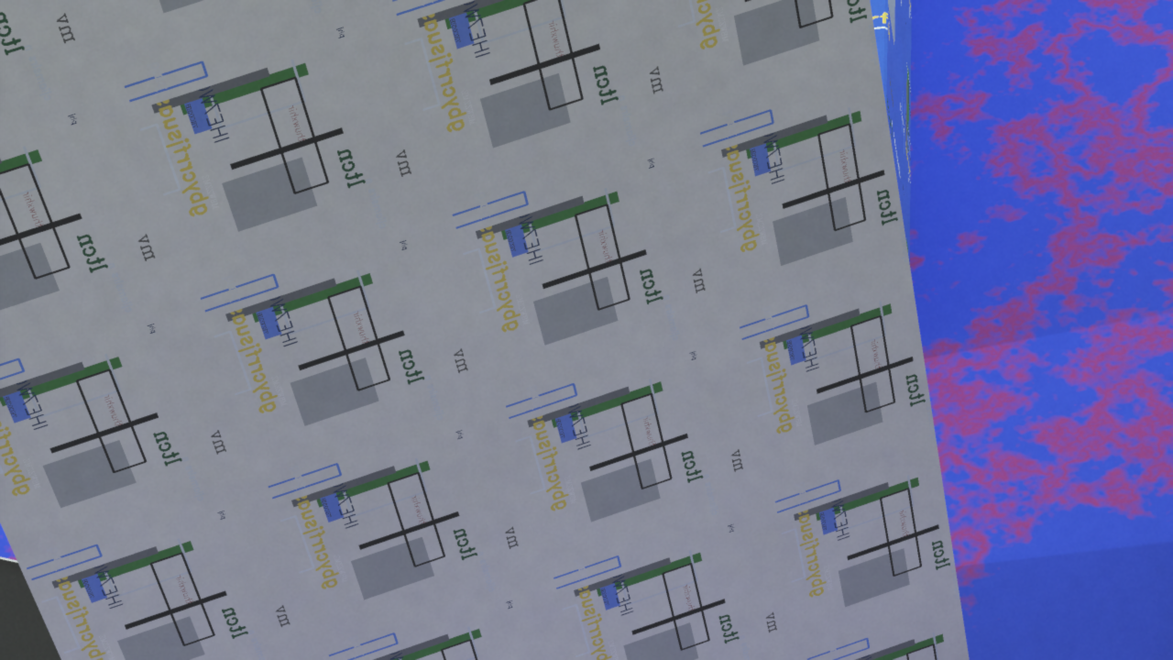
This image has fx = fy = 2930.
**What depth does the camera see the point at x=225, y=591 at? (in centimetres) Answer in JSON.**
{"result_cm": 63.7}

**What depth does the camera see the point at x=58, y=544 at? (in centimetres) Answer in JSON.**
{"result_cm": 61.6}

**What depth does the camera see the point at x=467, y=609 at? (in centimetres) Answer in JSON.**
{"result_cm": 66.1}

